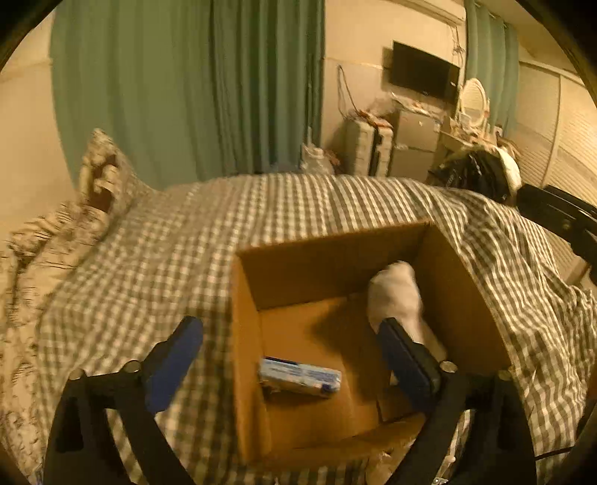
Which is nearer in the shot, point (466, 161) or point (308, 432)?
point (308, 432)

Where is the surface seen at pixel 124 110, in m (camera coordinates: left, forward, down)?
(0.670, 0.606, -0.588)

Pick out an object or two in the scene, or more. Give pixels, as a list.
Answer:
- box [244,317]

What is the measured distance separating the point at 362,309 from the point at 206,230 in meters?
0.275

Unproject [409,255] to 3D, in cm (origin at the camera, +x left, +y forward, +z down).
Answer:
(-14.7, 25.6, 0.0)

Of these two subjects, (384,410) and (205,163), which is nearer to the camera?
(384,410)

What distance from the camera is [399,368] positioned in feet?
0.288

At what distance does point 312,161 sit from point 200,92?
1022mm

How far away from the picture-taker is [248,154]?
1.982 metres

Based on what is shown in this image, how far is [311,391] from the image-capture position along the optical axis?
19.3cm

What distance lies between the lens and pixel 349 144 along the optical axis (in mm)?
1698

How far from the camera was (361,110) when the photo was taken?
1.587 meters

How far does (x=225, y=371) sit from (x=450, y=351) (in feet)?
0.834

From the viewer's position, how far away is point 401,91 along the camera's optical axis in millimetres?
1461

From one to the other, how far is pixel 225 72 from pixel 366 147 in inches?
53.23

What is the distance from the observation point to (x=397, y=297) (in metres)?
0.200

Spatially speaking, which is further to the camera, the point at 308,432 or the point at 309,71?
the point at 309,71

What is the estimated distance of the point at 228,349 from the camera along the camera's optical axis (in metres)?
0.246
